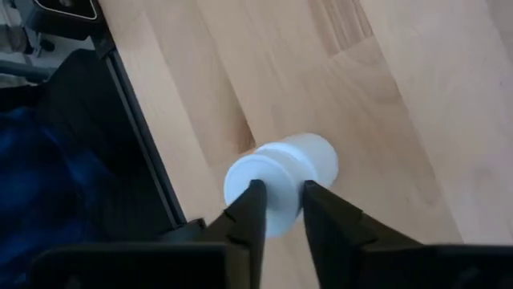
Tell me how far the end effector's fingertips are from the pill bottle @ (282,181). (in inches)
0.5 in.
